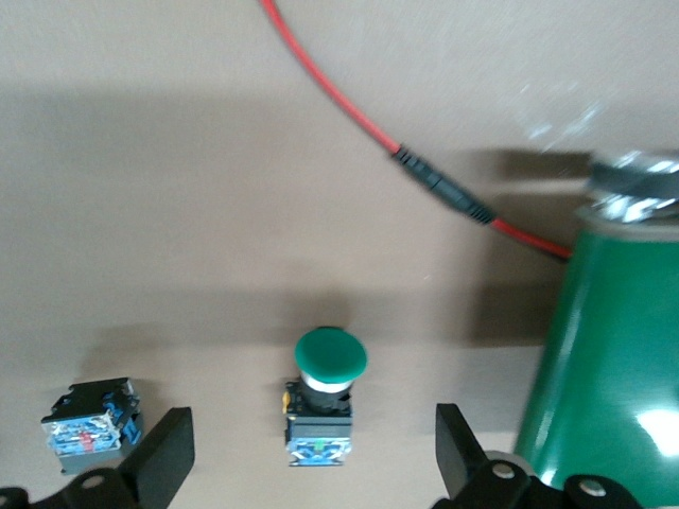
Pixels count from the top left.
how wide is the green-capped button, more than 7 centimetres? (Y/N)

N.

